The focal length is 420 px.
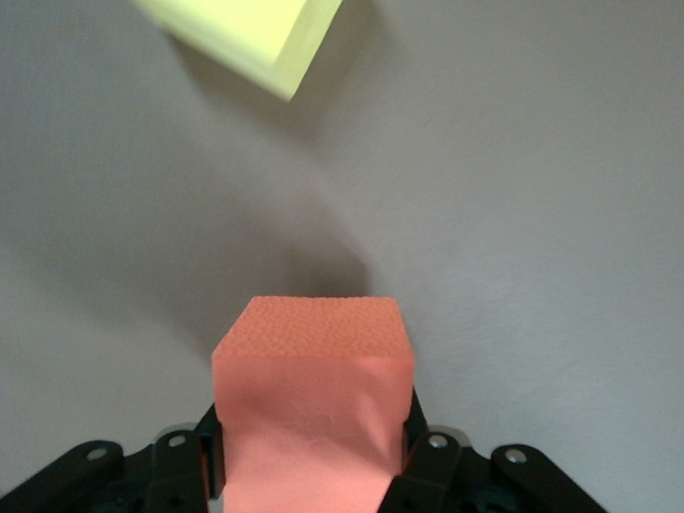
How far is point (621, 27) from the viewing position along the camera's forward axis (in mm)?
176

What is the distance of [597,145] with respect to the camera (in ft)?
0.608

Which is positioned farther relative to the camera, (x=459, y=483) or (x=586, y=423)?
(x=586, y=423)

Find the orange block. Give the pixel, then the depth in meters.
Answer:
(312, 412), 0.123 meters

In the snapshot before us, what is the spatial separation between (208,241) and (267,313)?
0.056 meters

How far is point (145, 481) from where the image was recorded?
104 millimetres

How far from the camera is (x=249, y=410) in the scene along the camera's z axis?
0.122 m

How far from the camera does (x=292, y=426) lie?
12.4 cm

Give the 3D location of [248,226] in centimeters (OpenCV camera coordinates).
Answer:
(-4.4, -1.6, 18.7)

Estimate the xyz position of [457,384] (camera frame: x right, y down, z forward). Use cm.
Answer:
(5.6, 6.2, 20.7)

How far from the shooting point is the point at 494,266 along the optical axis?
195 mm

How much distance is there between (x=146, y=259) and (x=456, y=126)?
151mm

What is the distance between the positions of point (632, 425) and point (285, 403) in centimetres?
19.8

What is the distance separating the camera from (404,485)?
89 mm

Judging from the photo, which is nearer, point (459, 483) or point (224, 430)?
point (459, 483)

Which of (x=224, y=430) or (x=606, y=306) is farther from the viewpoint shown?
(x=606, y=306)

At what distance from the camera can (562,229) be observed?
193 mm

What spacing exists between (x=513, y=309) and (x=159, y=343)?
171 millimetres
